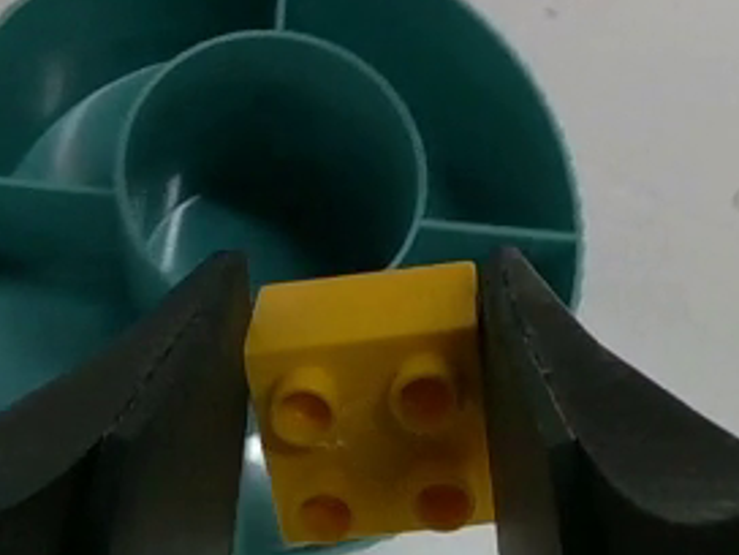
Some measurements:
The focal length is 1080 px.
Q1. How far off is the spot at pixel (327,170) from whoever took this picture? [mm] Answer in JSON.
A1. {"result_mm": 270}

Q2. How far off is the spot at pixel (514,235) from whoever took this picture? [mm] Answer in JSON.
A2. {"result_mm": 249}

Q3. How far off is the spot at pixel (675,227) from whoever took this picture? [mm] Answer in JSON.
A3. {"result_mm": 359}

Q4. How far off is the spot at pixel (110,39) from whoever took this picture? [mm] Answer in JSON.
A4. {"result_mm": 283}

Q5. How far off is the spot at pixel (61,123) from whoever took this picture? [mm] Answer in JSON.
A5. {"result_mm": 284}

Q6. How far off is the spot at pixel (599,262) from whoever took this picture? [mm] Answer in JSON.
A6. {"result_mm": 351}

